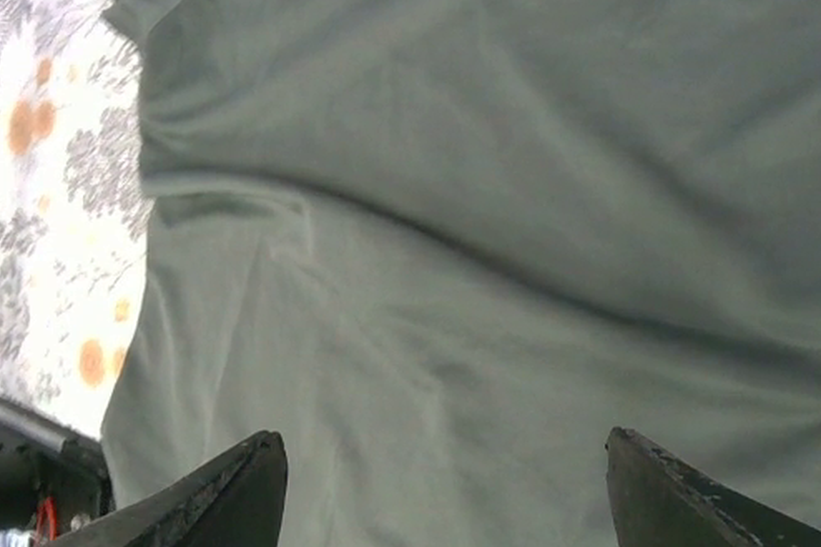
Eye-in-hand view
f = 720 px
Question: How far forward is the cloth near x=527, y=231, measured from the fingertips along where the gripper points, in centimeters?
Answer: 16.7 cm

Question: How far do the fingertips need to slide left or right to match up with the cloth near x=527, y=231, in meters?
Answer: right: 0.036 m

